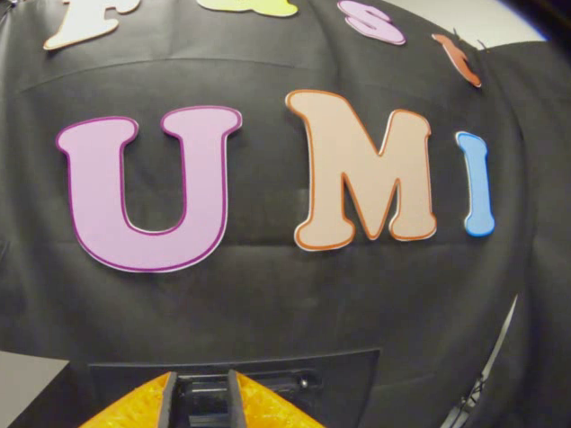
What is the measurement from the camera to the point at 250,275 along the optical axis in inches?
18.00

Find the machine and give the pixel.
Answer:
[325,383]

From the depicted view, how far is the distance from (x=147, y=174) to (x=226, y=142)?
0.136 metres

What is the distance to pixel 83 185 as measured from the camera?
1.305 feet

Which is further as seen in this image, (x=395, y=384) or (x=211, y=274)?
(x=395, y=384)

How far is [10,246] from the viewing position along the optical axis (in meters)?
0.358

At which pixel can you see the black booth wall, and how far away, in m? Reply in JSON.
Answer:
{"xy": [260, 302], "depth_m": 0.464}

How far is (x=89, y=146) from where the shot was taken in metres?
0.398

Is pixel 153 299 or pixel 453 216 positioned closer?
pixel 153 299

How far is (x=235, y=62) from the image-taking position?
1.502 ft

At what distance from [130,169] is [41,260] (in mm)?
252

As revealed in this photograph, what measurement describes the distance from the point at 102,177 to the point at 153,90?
0.191 metres

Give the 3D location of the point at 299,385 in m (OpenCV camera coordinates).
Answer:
(0.027, 0.207, 0.268)

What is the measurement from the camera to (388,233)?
0.520 metres

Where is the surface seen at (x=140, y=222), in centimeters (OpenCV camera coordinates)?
(-22.4, 1.0, 42.0)

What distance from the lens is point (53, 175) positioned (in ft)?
1.275

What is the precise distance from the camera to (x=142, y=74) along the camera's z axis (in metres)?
0.421

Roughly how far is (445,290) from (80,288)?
74.9 cm

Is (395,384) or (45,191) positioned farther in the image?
(395,384)
